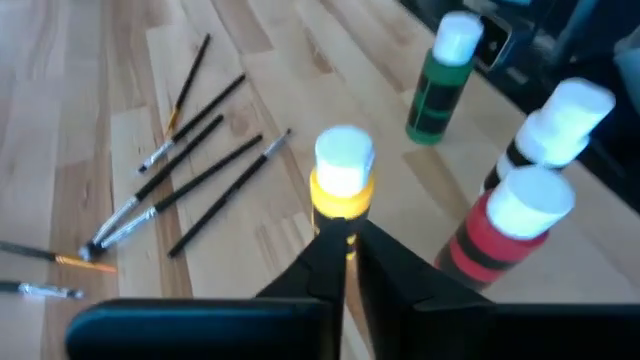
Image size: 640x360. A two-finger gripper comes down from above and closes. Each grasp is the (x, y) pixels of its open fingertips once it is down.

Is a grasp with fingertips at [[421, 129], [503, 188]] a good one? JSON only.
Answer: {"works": false, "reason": "finger_hits_object"}

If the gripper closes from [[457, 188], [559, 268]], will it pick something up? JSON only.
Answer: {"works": true}

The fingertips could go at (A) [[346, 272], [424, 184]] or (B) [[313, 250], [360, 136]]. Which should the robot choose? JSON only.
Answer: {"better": "B", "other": "misses"}

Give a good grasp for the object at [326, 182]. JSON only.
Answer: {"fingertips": [[290, 183], [393, 191]]}

